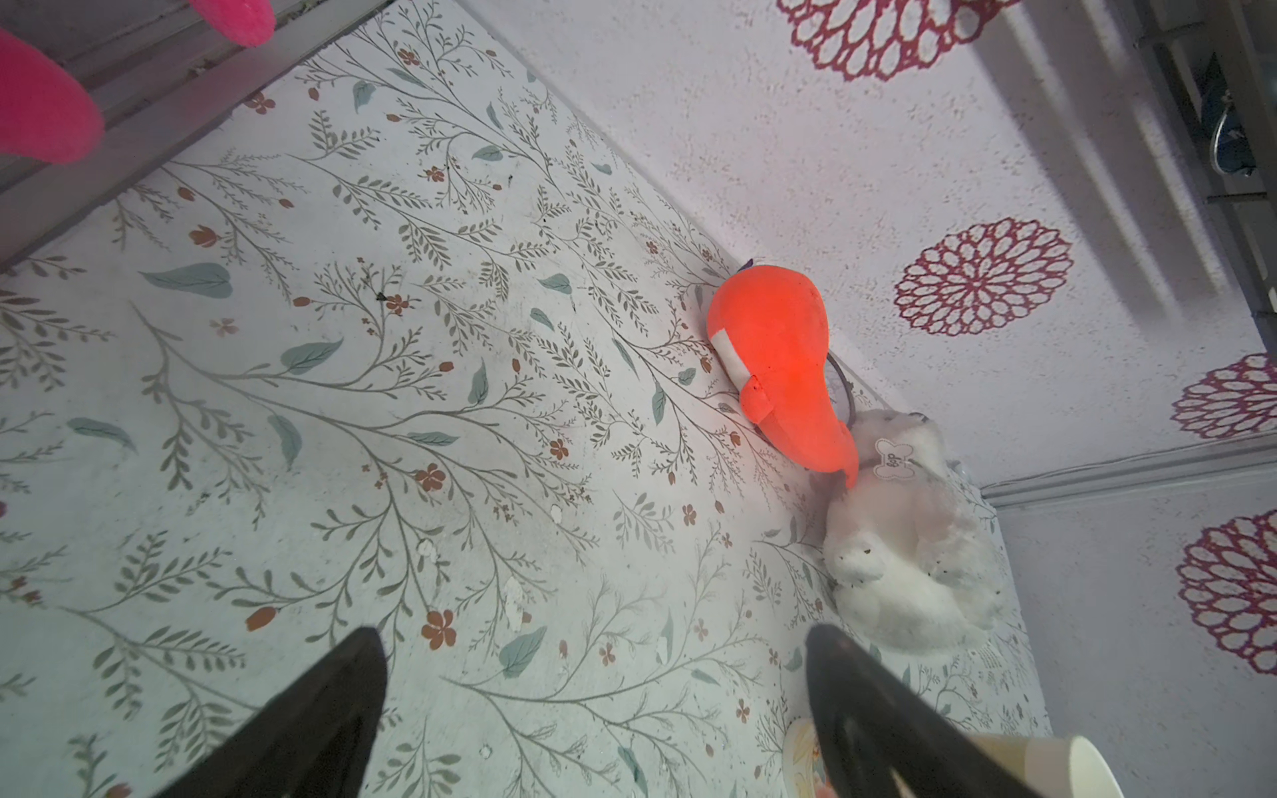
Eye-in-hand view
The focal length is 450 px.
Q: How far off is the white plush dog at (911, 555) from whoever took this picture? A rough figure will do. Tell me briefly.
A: From the lens, the white plush dog at (911, 555) is about 15 inches away.
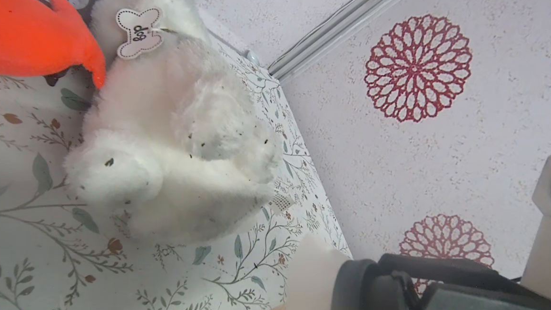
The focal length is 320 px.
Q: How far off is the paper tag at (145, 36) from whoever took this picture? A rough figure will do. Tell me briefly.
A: From the lens, the paper tag at (145, 36) is about 9 inches away.
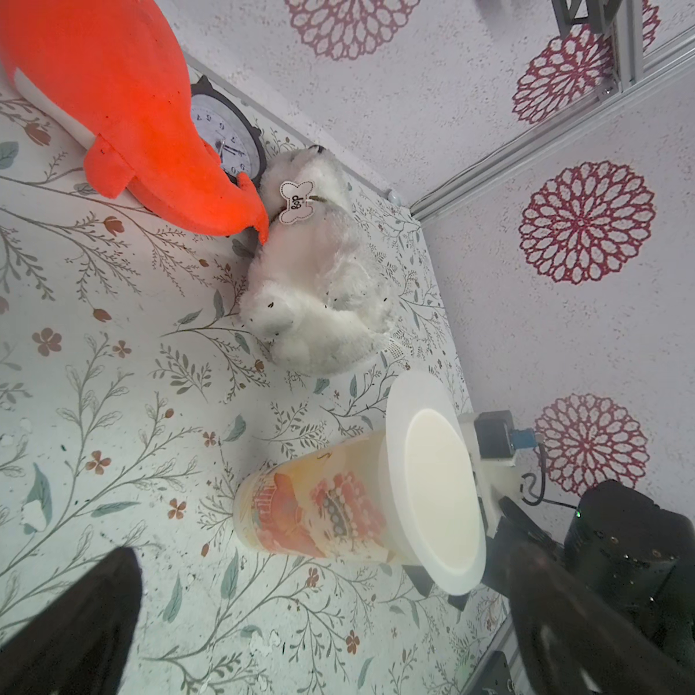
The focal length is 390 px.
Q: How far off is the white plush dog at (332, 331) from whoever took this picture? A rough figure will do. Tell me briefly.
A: From the lens, the white plush dog at (332, 331) is about 14 inches away.
